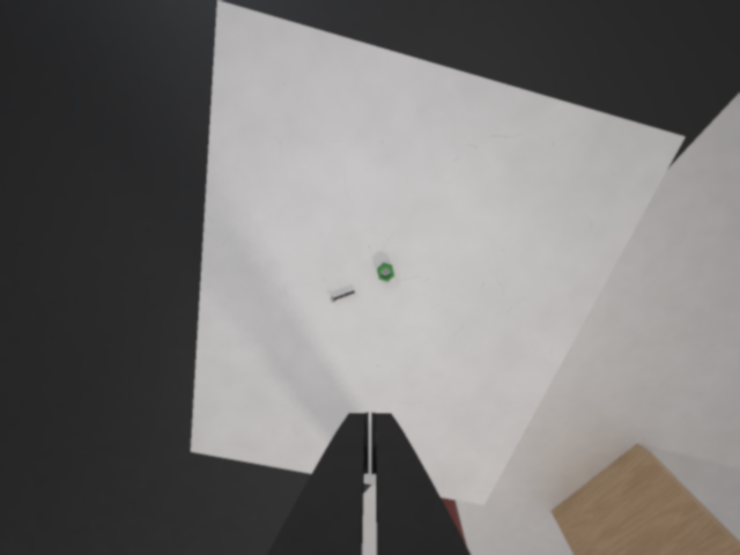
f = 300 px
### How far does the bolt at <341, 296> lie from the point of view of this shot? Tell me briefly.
In this image, the depth of the bolt at <341, 296> is roughly 0.305 metres.

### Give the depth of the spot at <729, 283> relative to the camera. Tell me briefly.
Measured from the camera, the spot at <729, 283> is 1.302 metres away.

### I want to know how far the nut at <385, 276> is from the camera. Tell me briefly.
Seen from the camera, the nut at <385, 276> lies at a depth of 0.298 metres.

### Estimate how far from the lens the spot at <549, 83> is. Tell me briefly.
The distance between the lens and the spot at <549, 83> is 0.246 metres.

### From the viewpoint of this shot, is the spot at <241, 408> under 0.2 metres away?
no

